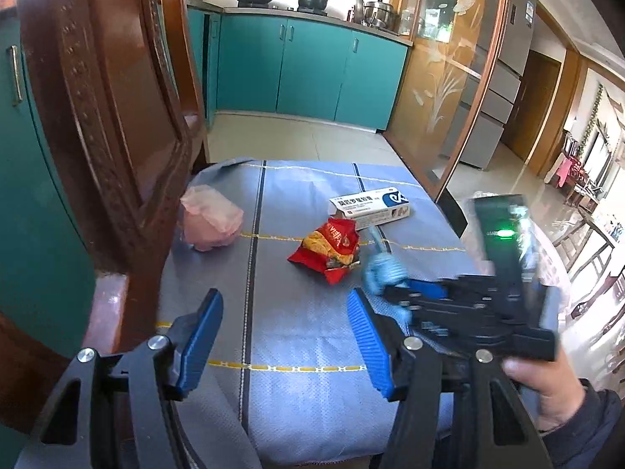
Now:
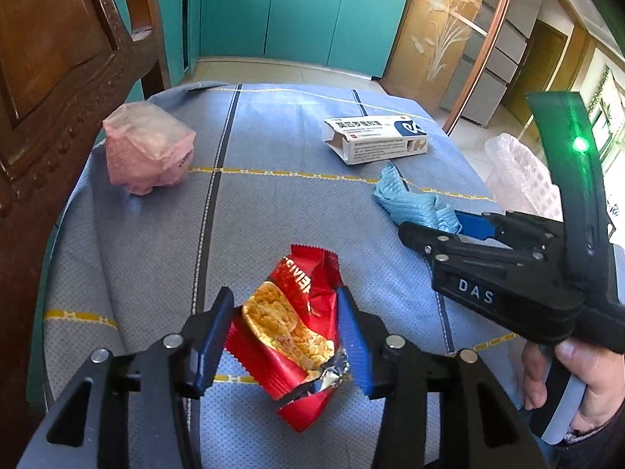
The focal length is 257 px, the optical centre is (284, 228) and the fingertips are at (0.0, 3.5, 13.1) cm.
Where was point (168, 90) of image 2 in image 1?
[211, 167]
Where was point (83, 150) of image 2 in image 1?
[172, 219]
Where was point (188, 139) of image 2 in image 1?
[239, 216]
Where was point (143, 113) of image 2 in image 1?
[208, 196]
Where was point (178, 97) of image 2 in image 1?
[216, 172]
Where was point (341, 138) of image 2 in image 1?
[341, 213]
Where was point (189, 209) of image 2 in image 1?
[237, 263]
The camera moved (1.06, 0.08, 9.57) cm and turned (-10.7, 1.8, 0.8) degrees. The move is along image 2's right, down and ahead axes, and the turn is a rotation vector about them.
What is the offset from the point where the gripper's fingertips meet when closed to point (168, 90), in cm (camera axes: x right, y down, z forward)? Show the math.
Same point in image 1: (211, 167)
Lens distortion: too large to triangulate
Estimated depth ≈ 23.4 cm
Right of the camera ≈ -12.9 cm
Down from the camera ≈ -15.3 cm
From the fingertips = (right, down, depth) - fingertips = (-12.9, -15.3, 23.4) - (0.0, 3.5, 13.1) = (-12.9, -18.8, 10.3) cm
Between the fingers? no
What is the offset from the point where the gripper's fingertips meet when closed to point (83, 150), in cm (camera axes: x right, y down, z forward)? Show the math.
Same point in image 1: (172, 219)
Lens distortion: too large to triangulate
Estimated depth ≈ 11.1 cm
Right of the camera ≈ -11.8 cm
Down from the camera ≈ -4.6 cm
From the fingertips = (right, down, depth) - fingertips = (-11.8, -4.6, 11.1) - (0.0, 3.5, 13.1) = (-11.8, -8.1, -2.0) cm
Between the fingers? no
